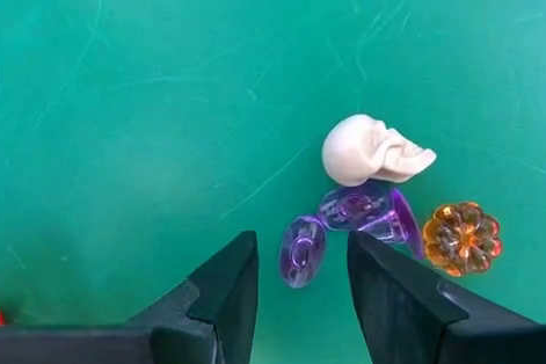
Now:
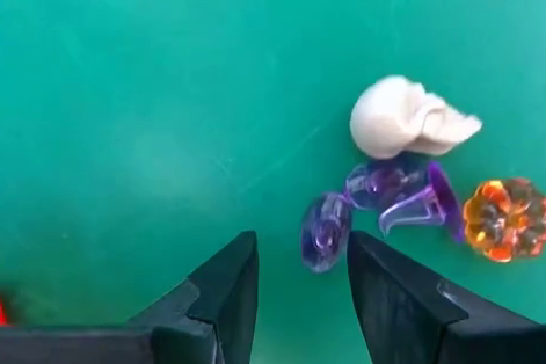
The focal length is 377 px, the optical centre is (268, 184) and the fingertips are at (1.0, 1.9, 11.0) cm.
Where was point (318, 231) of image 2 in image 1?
[295, 251]
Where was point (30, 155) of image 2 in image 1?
[30, 183]
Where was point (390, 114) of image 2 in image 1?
[356, 147]
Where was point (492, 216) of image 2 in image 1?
[447, 235]
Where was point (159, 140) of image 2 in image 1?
[151, 166]
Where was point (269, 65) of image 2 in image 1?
[251, 101]
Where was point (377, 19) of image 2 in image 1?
[345, 62]
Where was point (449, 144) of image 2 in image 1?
[408, 173]
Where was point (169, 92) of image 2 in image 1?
[161, 121]
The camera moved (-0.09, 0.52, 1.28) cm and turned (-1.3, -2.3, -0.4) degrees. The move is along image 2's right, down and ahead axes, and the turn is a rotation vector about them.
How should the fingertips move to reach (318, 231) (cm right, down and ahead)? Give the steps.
Same point in image 1: (295, 251)
Lens distortion: small
With the camera's turn undone = (295, 251) rotated by (1.3, 2.3, 0.4) degrees = (310, 243)
Disparity in y = 243 - 231 = 12 px
Pixels from centre = 243 - 184 = 59 px
Depth = (focal length * move down - pixels from centre * move ahead) / disparity = (377 * 0.52 - 59 * 1.28) / 12 = (196.04 - 75.52) / 12 = 120.52 / 12 = 10.0 cm
Right of the camera = (x - centre x) * depth / focal length = (318 - 268) * 10.0 / 377 = 1.3 cm
Down from the camera = (y - centre y) * depth / focal length = (231 - 184) * 10.0 / 377 = 1.2 cm
Offset = (right, down, depth) - fingertips = (1.3, 1.2, 10.0) - (1.0, 1.9, 11.0) = (0.3, -0.7, -1.0) cm
Between the fingers? yes
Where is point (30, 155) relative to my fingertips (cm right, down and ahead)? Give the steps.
Same point in image 1: (30, 183)
Lens distortion: small
With the camera's turn undone = (30, 183) rotated by (1.3, 2.3, 0.4) degrees = (51, 173)
Disparity in x = 51 - 30 = 21 px
Pixels from centre = 51 - 268 = -217 px
Depth = (focal length * move right - pixels from centre * move ahead) / disparity = (377 * (-0.09) - (-217) * 1.28) / 21 = (-33.93 - (-277.76)) / 21 = 243.83 / 21 = 11.6 cm
Right of the camera = (x - centre x) * depth / focal length = (30 - 268) * 11.6 / 377 = -7.3 cm
Down from the camera = (y - centre y) * depth / focal length = (155 - 184) * 11.6 / 377 = -0.9 cm
Offset = (right, down, depth) - fingertips = (-7.3, -0.9, 11.6) - (1.0, 1.9, 11.0) = (-8.3, -2.8, 0.6) cm
Between the fingers? no
